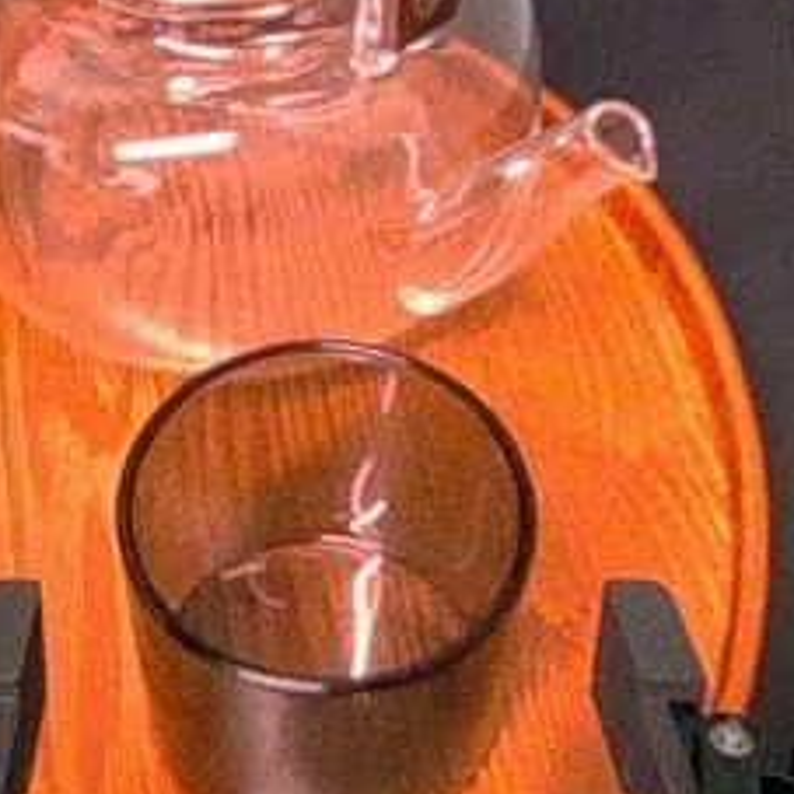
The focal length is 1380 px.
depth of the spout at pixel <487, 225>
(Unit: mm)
Maybe 270 mm.
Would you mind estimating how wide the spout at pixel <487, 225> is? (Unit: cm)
About 1.9 cm, judging by the image.
